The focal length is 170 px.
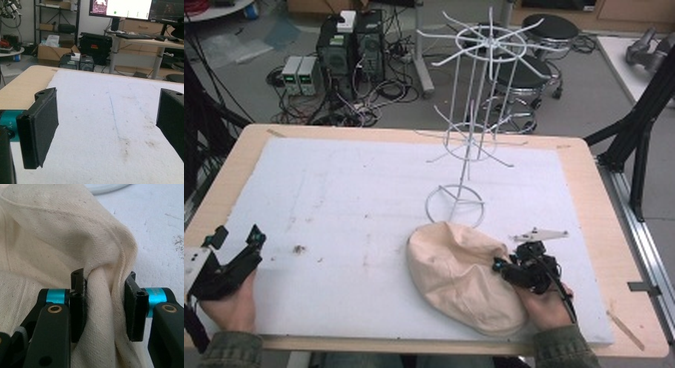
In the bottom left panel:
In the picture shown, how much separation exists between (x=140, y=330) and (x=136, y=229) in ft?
0.299

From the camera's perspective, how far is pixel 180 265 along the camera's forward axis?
0.127 metres

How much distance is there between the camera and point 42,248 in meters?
0.117

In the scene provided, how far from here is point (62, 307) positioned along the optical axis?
0.232 ft

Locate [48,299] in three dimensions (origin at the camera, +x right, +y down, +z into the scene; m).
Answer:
(-0.021, 0.012, 0.081)

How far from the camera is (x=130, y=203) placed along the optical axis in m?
0.155

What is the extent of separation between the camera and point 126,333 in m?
0.088

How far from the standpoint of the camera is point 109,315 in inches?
3.30

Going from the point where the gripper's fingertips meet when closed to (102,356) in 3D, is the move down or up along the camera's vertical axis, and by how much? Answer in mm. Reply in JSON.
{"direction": "down", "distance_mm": 28}

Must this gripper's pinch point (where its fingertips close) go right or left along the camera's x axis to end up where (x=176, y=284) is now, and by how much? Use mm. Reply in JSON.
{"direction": "right", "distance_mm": 57}

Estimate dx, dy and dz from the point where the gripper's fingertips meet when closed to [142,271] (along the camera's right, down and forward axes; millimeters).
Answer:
(35, -12, 15)

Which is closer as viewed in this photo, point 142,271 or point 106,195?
point 142,271

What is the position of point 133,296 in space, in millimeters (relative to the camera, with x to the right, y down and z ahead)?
(19, 10, 80)

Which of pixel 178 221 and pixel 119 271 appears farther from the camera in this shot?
pixel 178 221

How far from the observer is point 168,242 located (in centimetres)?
13.5

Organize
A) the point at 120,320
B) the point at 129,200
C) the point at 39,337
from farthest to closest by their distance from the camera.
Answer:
1. the point at 129,200
2. the point at 120,320
3. the point at 39,337

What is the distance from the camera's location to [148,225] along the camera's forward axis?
0.144 m

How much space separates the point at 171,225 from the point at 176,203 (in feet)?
0.082

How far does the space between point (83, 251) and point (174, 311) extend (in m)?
0.056

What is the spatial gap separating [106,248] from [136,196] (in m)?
0.093

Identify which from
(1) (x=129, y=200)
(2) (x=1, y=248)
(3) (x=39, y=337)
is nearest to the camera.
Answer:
(3) (x=39, y=337)

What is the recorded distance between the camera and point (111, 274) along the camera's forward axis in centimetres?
9.7

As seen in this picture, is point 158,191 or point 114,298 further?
point 158,191

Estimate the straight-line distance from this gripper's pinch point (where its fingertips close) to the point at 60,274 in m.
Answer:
0.027

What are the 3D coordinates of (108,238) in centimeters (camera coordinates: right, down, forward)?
(0.9, -2.1, 9.4)

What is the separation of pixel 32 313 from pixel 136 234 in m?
0.106

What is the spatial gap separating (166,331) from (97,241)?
56 millimetres
